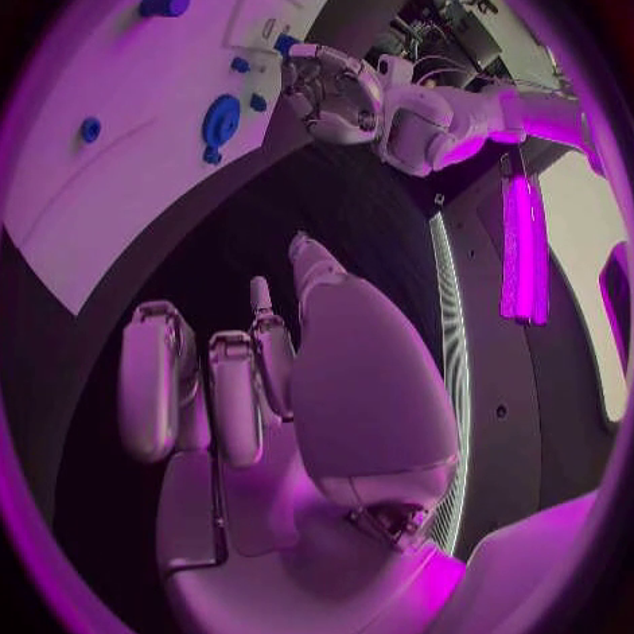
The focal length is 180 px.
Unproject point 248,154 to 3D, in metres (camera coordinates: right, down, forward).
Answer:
(-0.137, -0.265, 0.294)

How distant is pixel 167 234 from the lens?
21.1 centimetres

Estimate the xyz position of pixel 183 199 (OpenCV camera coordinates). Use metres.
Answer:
(-0.198, -0.141, 0.204)

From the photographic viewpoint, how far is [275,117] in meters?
0.287

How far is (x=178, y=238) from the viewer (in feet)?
0.810

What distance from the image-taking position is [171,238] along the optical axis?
8.93 inches

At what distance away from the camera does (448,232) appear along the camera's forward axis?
69.65 inches

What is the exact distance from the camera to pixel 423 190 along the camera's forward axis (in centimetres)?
199.4

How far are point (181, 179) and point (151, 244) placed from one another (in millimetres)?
86

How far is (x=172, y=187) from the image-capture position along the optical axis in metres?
0.162

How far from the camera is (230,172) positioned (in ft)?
0.936

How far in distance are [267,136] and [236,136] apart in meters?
0.131

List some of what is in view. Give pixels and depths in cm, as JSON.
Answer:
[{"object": "gear", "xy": [220, 123], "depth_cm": 15.0}]
